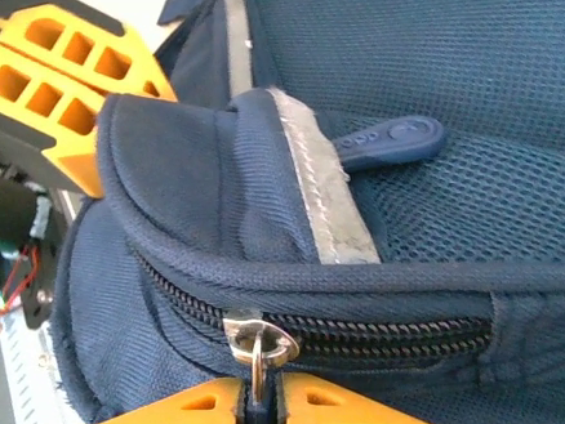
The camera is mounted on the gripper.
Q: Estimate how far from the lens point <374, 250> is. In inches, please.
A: About 3.8 inches.
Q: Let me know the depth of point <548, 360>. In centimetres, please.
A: 10.1 centimetres, roughly.
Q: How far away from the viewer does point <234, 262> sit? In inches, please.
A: It's roughly 3.5 inches from the lens.
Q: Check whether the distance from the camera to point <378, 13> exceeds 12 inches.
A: No.
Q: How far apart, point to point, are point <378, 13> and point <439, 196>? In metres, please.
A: Just about 0.101 metres.
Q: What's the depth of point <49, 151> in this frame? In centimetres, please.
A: Around 15.3 centimetres.
